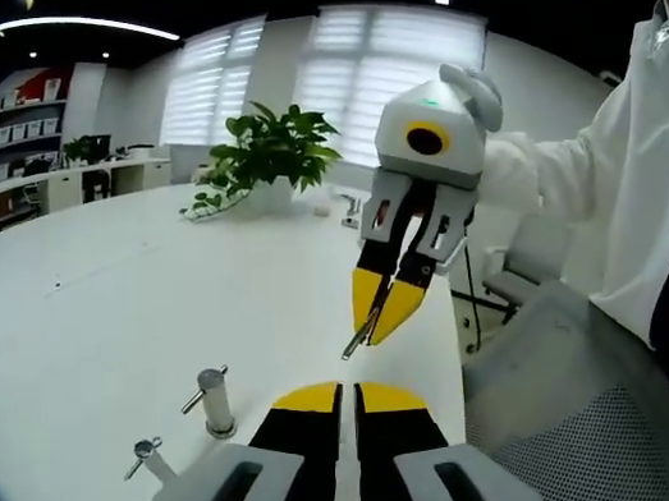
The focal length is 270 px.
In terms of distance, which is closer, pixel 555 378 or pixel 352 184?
pixel 555 378

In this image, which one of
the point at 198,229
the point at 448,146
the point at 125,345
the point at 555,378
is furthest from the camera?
the point at 198,229

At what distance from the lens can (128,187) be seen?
2563mm

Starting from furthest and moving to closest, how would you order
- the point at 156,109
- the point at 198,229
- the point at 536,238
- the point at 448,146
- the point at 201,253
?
1. the point at 156,109
2. the point at 536,238
3. the point at 198,229
4. the point at 201,253
5. the point at 448,146

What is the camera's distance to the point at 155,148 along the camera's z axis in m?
3.10

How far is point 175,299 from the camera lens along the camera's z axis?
0.33 meters

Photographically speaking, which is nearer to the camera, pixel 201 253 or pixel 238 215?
pixel 201 253

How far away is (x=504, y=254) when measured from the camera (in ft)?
5.75

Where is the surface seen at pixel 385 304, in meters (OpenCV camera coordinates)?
(0.032, 0.034, 0.167)

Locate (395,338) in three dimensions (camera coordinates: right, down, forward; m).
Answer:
(0.082, 0.117, 0.344)

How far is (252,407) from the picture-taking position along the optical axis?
0.670ft

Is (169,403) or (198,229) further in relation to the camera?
(198,229)

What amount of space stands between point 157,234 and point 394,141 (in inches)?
22.74

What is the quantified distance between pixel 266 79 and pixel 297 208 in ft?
7.67

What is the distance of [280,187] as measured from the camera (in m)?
0.82

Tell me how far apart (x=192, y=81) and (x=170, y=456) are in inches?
166.55

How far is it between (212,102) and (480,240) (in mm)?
3434

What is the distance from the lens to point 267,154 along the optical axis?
733 millimetres

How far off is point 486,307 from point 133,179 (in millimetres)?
4041

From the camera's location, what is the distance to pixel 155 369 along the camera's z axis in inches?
8.20

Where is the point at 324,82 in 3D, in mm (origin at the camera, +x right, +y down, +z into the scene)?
(-111, -1642, 2276)

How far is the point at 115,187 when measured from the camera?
2692 mm

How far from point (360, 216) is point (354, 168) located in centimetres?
146.1
